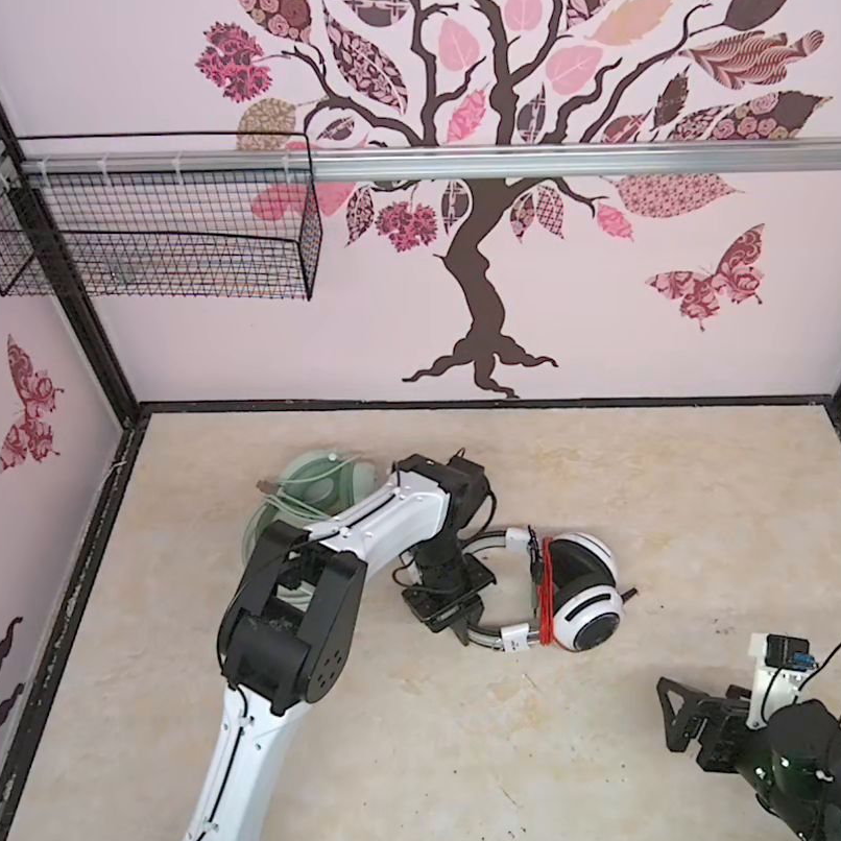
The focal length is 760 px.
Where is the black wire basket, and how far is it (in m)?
(259, 236), 0.810 m
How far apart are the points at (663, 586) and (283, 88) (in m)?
0.78
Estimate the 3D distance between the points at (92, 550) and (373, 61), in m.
0.78
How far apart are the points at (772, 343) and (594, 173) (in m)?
0.44
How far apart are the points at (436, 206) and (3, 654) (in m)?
0.80
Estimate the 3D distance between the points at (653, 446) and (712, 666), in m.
0.37
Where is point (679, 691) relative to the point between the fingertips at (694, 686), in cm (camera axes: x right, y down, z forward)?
-3.6, -1.4, -6.9
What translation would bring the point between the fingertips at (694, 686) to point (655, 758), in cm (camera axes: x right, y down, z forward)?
-2.6, 10.0, 6.0
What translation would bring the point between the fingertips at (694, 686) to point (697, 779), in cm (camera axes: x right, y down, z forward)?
1.7, 11.9, 4.2
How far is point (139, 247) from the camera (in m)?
1.07
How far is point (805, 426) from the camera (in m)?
1.22
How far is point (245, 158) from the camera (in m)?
0.93
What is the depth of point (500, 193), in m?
1.00
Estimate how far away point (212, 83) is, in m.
0.88
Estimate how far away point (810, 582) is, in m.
1.02
